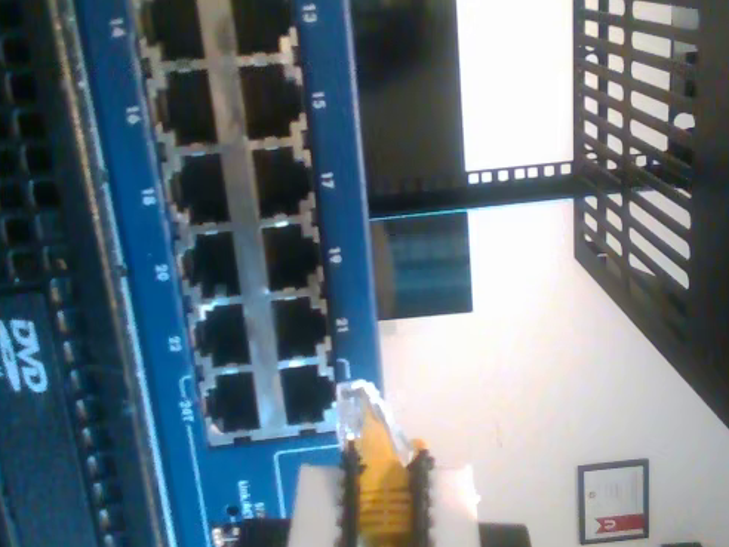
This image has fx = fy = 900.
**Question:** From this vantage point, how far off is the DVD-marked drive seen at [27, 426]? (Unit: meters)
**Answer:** around 0.162m

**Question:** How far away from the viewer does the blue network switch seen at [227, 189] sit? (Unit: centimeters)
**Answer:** around 16.1cm

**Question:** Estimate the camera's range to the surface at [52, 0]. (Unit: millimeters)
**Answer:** around 141mm

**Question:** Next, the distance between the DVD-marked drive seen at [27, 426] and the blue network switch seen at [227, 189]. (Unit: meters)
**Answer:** around 0.055m

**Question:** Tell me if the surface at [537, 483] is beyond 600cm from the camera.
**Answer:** no

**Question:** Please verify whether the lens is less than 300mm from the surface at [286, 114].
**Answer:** yes

